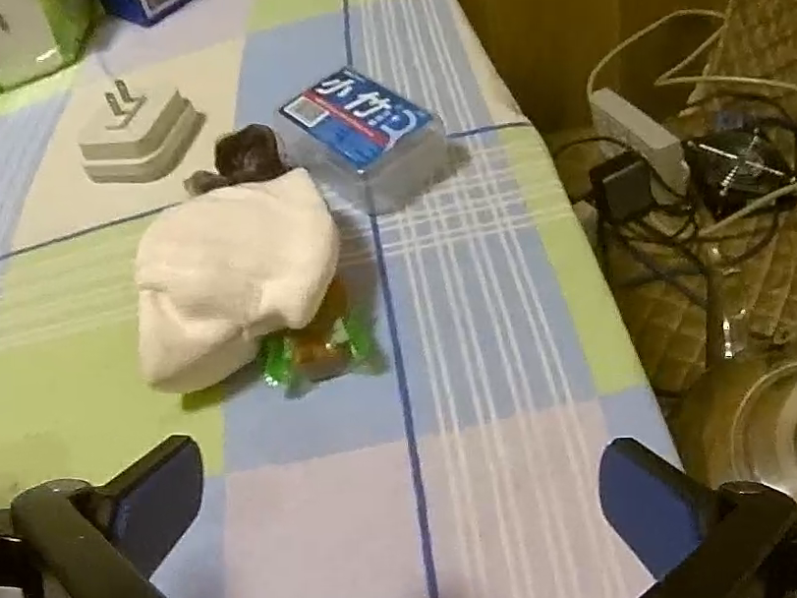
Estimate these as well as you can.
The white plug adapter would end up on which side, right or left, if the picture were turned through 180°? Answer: right
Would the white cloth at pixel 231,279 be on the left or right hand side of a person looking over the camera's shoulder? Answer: left
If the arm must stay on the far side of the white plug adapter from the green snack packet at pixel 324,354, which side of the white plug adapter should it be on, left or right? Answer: left
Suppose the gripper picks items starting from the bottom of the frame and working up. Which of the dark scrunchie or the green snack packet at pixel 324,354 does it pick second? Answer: the dark scrunchie
